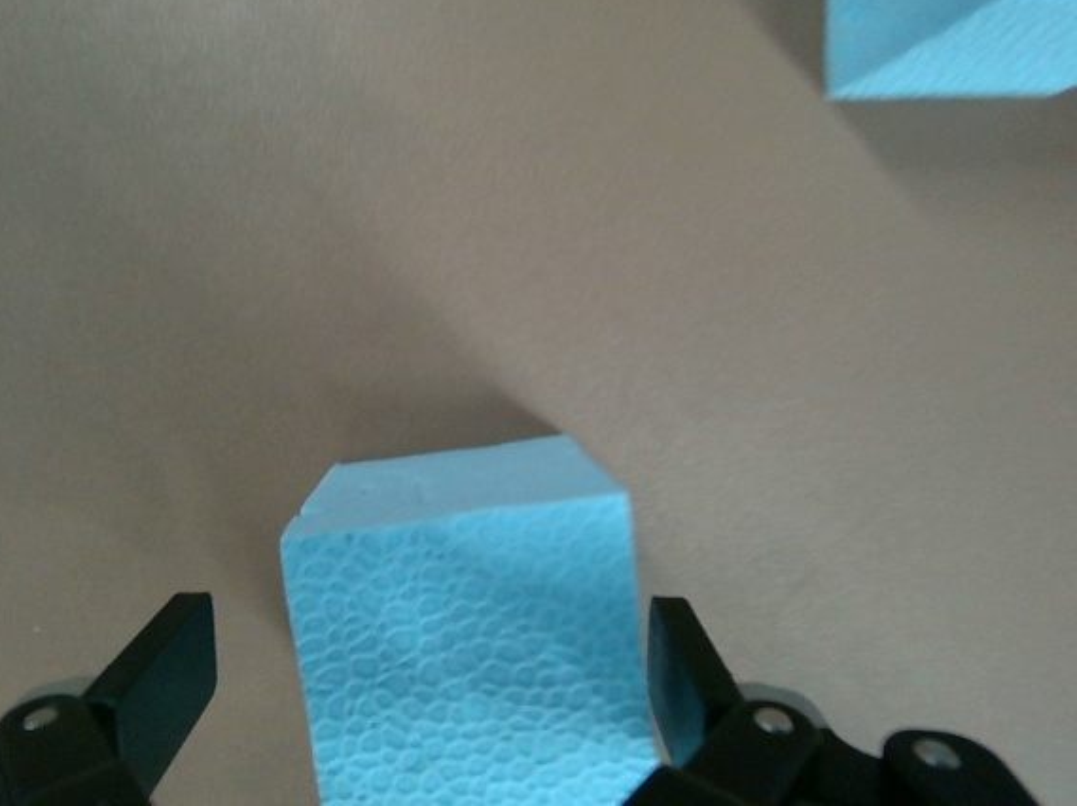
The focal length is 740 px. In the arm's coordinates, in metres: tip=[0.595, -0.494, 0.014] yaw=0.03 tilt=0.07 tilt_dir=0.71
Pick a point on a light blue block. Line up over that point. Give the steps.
Light blue block: at (462, 638)
Going straight down, the gripper lands at: (431, 637)
Error right in the picture ≈ 0.005 m
Error up in the picture ≈ 0.016 m
Picture right, in the arm's axes = (cos(yaw), sin(yaw)) = (cos(0.03), sin(0.03)) = (1.000, 0.030)
Picture up, in the arm's axes = (-sin(yaw), cos(yaw)) = (-0.030, 1.000)
Move = error right × picture right + error up × picture up = 0.005 × (1.000, 0.030) + 0.016 × (-0.030, 1.000) = (0.005, 0.016) m
Target = tip + move = (0.595, -0.494) + (0.005, 0.016) = (0.600, -0.478) m
Length of the move = √(0.005² + 0.016²) = 0.017 m
Already lined up (within 0.02 m)? 0.017 < 0.02, so yes
